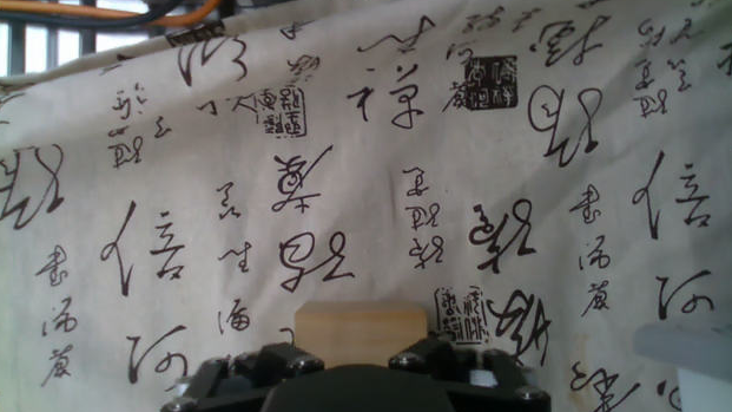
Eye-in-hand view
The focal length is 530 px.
The surface at (281, 248) appears at a camera distance of 0.294 metres.
The Euclidean distance from the surface at (292, 13) to the surface at (632, 243) measures 0.232 metres.
The distance from the camera to the surface at (720, 89) is 0.313 metres.
The distance between the lens and the surface at (292, 13) is 0.301 metres.
The straight-line distance between the surface at (410, 294) and the surface at (720, 89) is 0.219 metres.
The segment joining the surface at (493, 252) and the surface at (600, 346) has a length of 0.079 metres.
The surface at (410, 294) appears at a camera distance of 0.295 metres.
Seen from the camera, the surface at (600, 346) lies at a depth of 0.296 metres.
